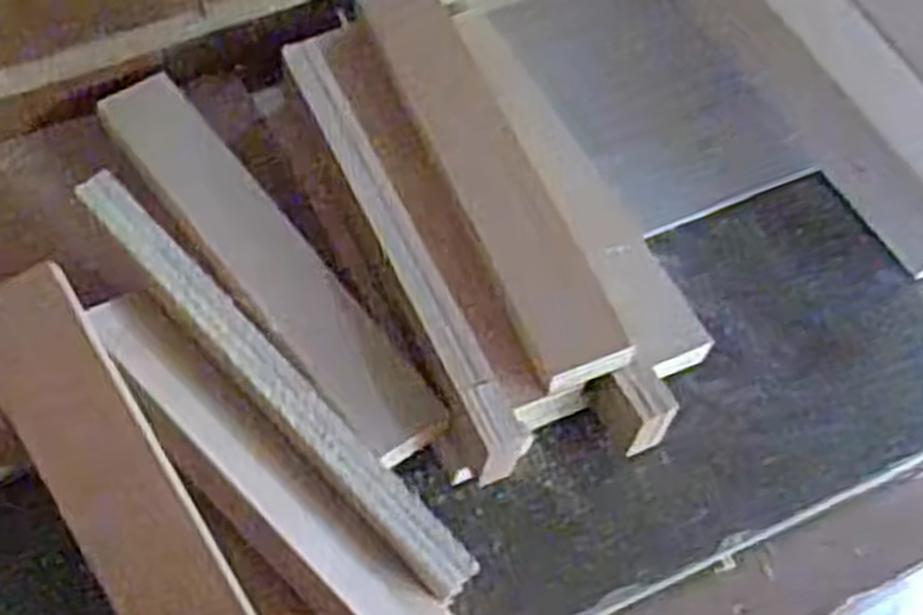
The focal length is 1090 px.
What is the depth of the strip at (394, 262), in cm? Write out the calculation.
Edge pixels: (298, 45), (501, 480)
Actual span ≈ 22.1 cm
Span in the image = √((501 - 298)² + (480 - 45)²) = 480 px
Depth = focal length × actual span / span in the image = 1090 × 22.1 / 480 = 50.2 cm
